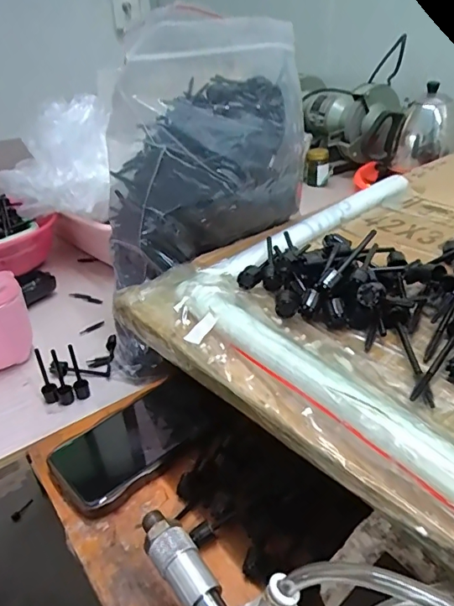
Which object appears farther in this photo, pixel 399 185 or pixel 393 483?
pixel 399 185

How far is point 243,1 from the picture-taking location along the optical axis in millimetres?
1186

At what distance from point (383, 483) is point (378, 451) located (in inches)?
0.53

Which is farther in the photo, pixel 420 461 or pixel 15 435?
pixel 15 435

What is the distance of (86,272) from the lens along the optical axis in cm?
71.2

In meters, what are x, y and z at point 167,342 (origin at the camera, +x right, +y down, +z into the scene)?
(-0.041, 0.027, 0.329)

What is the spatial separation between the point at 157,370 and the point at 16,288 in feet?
0.58

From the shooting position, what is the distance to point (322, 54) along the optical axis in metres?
1.12

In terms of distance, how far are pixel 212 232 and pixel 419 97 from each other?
2.071ft

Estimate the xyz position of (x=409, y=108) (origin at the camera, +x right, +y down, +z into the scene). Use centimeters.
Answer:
(33.2, -35.3, 85.6)

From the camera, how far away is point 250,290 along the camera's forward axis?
1.141 feet

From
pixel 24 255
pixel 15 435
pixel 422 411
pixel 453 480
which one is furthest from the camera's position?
pixel 24 255

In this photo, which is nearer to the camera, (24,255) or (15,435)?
(15,435)

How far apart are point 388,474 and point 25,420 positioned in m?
0.36

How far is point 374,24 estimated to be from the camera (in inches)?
42.29

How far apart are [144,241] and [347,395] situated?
25.9 cm

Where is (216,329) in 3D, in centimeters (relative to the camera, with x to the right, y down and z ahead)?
(-0.7, 1.8, 31.4)

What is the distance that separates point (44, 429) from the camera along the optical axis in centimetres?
44.6

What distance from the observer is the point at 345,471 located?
0.22 meters

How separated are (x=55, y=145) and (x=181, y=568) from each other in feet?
1.84

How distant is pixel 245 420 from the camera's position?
413mm

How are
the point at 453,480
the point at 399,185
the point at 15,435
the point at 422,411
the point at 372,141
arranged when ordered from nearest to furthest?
the point at 453,480, the point at 422,411, the point at 15,435, the point at 399,185, the point at 372,141

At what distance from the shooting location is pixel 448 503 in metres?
0.20
